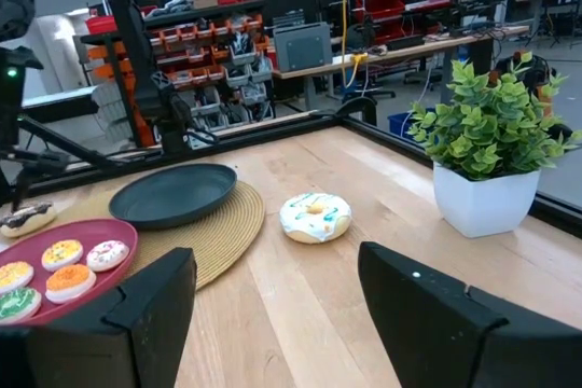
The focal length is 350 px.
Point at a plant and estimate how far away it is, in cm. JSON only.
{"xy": [486, 151], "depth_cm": 30.5}
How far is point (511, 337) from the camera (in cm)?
5.4
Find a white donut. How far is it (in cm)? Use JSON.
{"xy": [315, 216], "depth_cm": 38.9}
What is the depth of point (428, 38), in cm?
269.6
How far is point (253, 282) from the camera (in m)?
0.343
